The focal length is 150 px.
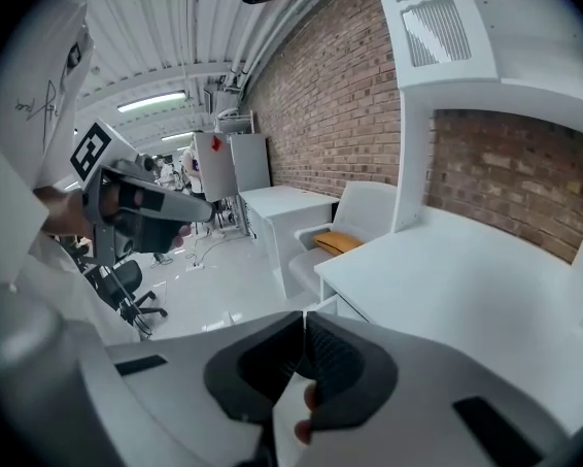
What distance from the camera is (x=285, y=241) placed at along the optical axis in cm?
102.5

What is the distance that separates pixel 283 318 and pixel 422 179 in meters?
0.735

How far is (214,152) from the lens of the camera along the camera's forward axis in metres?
1.692

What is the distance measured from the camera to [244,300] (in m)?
1.263

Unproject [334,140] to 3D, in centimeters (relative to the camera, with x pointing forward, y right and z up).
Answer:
(101.8, 30.2, 68.0)

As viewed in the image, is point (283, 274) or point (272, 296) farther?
point (272, 296)

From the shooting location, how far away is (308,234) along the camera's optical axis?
3.387ft

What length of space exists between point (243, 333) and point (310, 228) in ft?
3.282

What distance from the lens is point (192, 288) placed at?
4.706ft

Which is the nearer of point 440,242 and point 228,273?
point 440,242

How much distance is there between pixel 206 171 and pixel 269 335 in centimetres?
206.5

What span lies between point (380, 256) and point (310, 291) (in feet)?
1.532

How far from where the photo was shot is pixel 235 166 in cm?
196.2

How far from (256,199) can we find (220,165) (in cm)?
92.8

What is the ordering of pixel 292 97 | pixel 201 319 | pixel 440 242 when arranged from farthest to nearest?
1. pixel 292 97
2. pixel 201 319
3. pixel 440 242

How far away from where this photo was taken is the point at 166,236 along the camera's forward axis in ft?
0.578

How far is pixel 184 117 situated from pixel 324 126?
4.328m

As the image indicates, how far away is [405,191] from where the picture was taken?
45.8cm

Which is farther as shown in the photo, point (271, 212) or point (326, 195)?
point (326, 195)

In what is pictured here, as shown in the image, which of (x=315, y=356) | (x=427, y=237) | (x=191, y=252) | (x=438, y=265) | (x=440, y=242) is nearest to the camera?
(x=315, y=356)

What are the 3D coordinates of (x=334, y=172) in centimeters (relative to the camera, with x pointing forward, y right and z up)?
(112.5, 32.2, 46.9)

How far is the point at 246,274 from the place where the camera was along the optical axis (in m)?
1.573

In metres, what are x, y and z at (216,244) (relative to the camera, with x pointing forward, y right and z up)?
(2.245, -1.125, -0.166)
